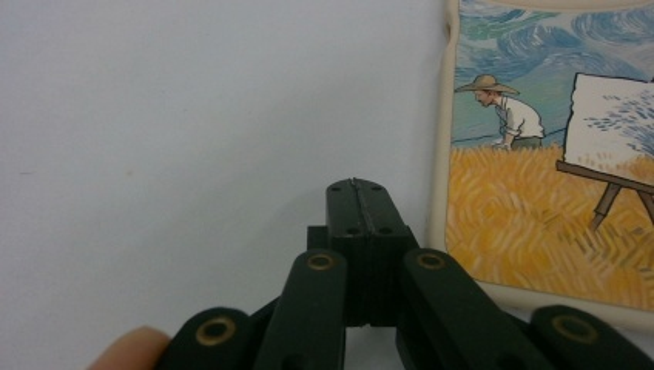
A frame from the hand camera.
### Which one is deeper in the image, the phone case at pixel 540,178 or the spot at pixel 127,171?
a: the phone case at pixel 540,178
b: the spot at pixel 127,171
b

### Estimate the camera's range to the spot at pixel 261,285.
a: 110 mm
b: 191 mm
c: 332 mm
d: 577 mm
a

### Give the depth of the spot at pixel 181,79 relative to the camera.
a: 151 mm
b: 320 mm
a

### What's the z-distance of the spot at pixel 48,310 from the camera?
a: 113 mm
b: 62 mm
a

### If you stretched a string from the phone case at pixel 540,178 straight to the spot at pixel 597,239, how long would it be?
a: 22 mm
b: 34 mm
a

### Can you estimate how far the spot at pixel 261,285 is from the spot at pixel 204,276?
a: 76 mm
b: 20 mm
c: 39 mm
b

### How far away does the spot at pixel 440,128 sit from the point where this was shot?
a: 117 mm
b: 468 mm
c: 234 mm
a

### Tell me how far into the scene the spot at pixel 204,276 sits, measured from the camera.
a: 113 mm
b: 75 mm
a

